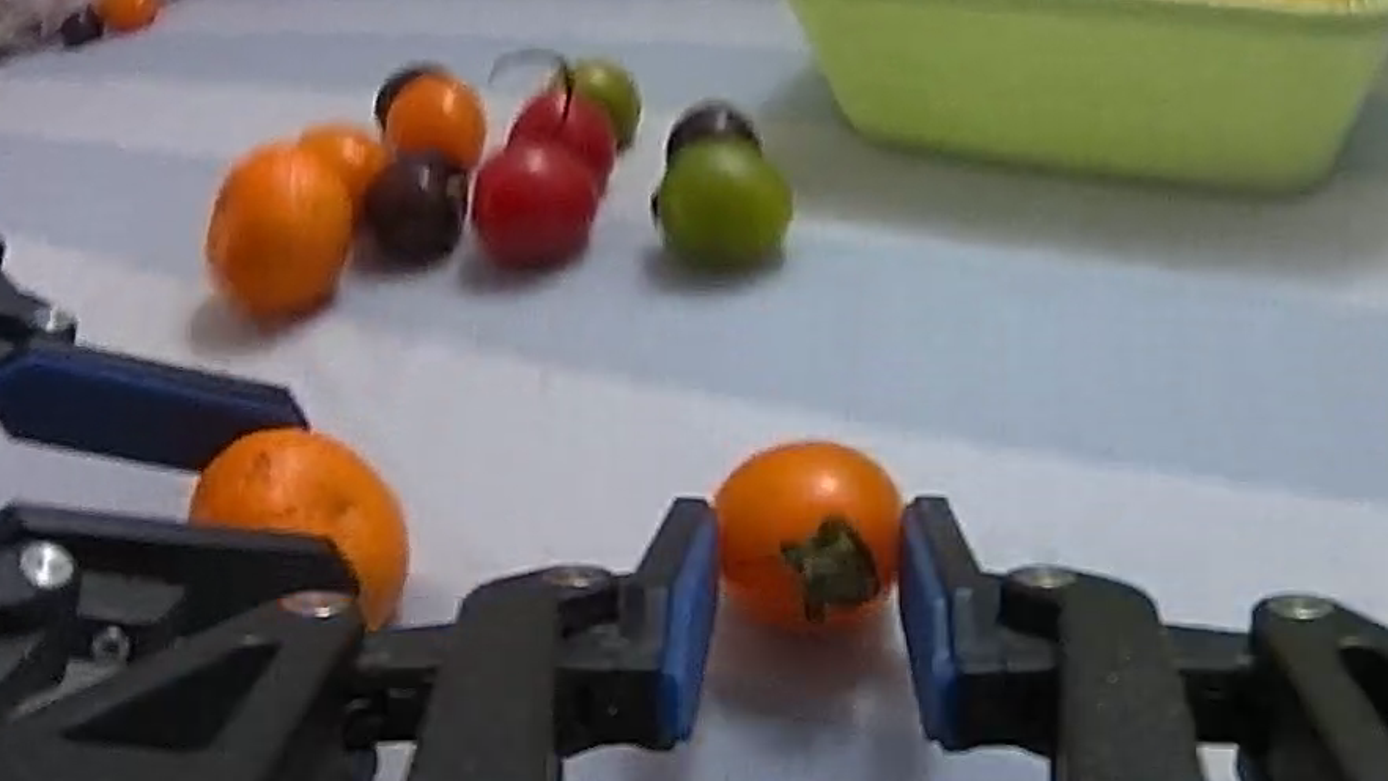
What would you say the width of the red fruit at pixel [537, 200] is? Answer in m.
0.030 meters

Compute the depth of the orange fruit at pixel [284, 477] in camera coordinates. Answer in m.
0.157 meters

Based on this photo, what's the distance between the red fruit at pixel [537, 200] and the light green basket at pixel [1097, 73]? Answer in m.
0.130 meters

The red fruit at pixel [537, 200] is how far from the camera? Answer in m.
0.262 meters

